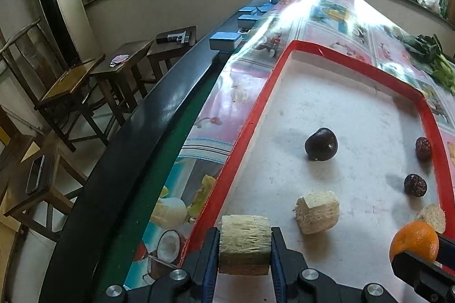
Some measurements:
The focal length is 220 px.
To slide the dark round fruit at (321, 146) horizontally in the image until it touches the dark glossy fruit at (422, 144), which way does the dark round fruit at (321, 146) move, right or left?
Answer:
Right
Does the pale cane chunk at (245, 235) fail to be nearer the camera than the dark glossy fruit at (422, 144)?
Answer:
No
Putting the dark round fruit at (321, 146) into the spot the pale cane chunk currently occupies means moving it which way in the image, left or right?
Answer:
Left
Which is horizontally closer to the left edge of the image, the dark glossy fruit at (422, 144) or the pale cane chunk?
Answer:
The pale cane chunk
